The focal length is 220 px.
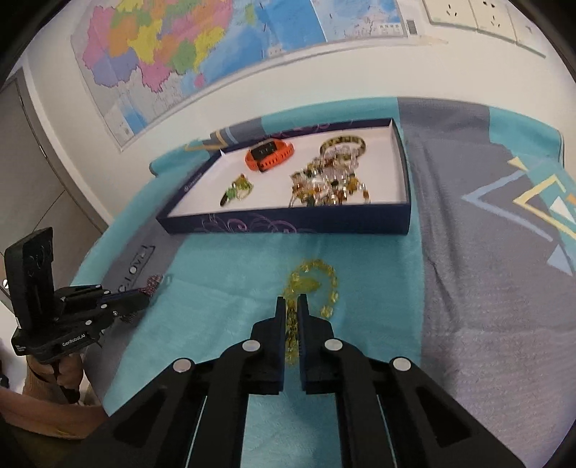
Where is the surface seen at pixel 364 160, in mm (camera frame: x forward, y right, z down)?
(237, 89, -105)

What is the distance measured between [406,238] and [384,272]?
0.035 m

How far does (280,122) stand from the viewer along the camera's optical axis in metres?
0.365

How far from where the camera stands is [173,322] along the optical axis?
0.174 m

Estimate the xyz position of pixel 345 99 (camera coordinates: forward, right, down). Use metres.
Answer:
(0.309, 0.096, -0.257)

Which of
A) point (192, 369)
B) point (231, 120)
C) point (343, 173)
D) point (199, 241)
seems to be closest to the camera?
point (192, 369)

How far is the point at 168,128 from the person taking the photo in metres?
0.468

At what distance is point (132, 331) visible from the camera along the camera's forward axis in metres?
0.181

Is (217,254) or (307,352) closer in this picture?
(307,352)

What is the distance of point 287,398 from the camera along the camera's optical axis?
0.354 ft

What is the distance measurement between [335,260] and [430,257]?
72 mm

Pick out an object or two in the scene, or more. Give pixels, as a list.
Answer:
- yellow beaded bracelet (314, 286)

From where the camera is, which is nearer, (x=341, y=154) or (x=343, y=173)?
(x=343, y=173)

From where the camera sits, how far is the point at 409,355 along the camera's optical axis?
0.331 feet

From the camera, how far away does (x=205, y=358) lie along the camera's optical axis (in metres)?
0.141

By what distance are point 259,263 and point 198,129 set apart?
450 mm

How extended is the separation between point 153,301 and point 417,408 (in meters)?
0.243

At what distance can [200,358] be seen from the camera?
0.466 feet
